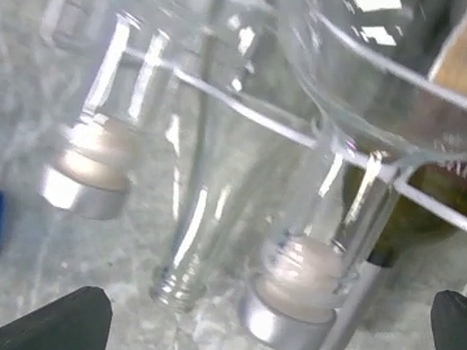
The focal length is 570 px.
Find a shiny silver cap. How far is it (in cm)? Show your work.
Location: (295, 336)
Edge pixels: (239, 300), (323, 339)
Size in pixels = √((323 - 239)² + (339 - 300)²) = 93 px
Actual size ≈ 3.1 cm
Depth = focal length · actual size / size in pixels = 570 · 3.1 / 93 = 19.0 cm
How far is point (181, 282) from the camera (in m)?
0.324
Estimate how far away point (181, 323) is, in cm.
38.5
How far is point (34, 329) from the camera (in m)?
0.109
